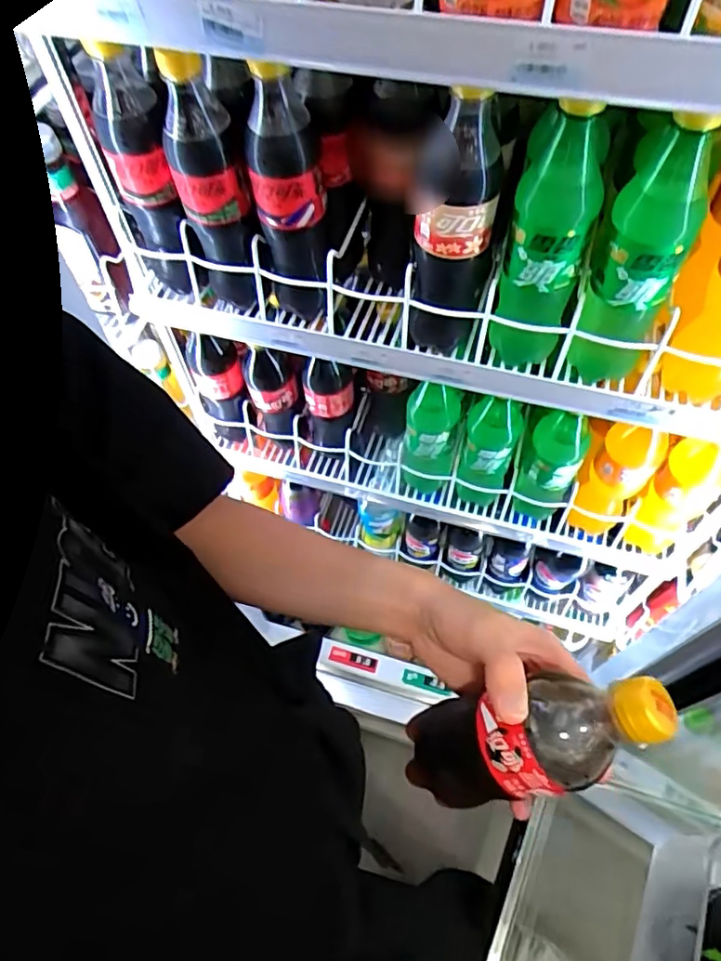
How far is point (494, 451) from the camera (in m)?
0.695
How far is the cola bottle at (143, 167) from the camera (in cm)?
54.0
